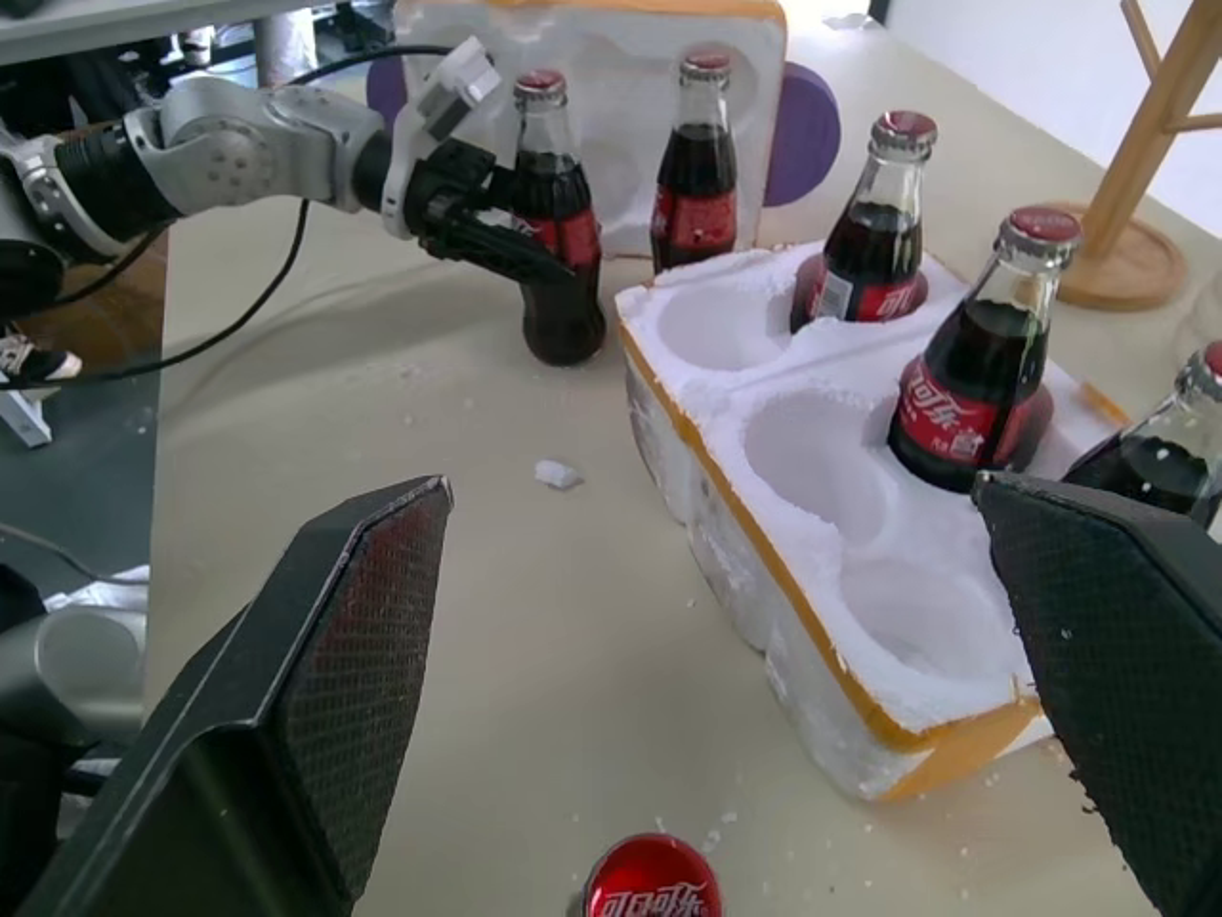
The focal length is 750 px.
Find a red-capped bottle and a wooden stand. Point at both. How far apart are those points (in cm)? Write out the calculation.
Red-capped bottle: at (694, 228), depth ≈ 44.6 cm
Wooden stand: at (1127, 268), depth ≈ 54.0 cm
Offset in the image plane ≈ 32.8 cm
Depth offset = 54.0 − 44.6 = 9.4 cm
Total distance = √(offset in the image plane² + depth offset²) = √(32.8² + 9.4²) = 34.1 cm
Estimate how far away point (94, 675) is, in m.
0.484
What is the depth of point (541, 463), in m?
0.449
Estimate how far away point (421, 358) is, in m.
0.516
